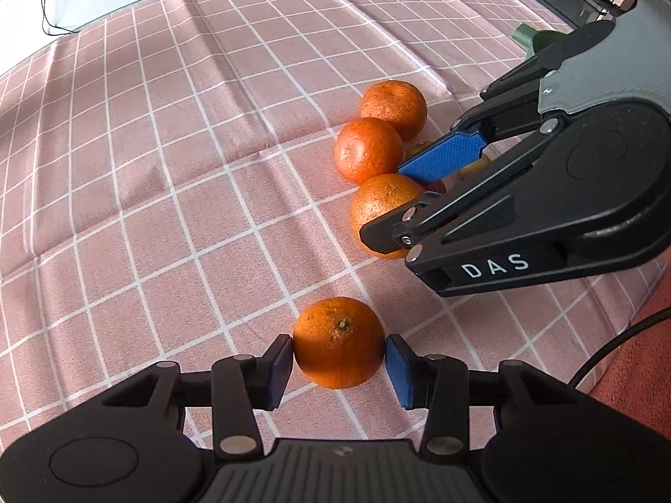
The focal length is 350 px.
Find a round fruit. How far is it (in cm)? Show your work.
Pixel: (339, 336)
Edges: (333, 297), (344, 388)
Apparent size = sqrt((344 - 333)**2 + (388 - 297)**2) = 92 px
Actual size ~ 4.0 cm
Distance = focal length * actual size / apparent size = 350 * 4.0 / 92 = 15.2 cm
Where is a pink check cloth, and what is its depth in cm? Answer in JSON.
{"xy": [156, 200], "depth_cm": 19.8}
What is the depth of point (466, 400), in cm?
7.3
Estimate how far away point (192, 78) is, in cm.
24.6
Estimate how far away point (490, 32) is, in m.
0.339
